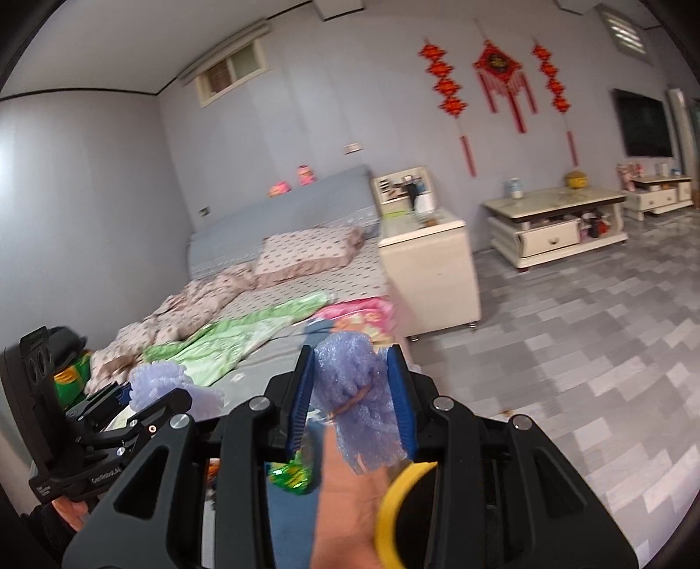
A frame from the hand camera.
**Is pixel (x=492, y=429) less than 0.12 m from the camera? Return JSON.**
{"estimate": true}

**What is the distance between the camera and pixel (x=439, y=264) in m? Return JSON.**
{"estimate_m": 1.31}

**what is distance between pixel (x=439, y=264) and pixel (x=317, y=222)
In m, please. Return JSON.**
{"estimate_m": 1.17}

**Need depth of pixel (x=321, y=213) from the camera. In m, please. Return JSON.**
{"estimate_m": 2.14}

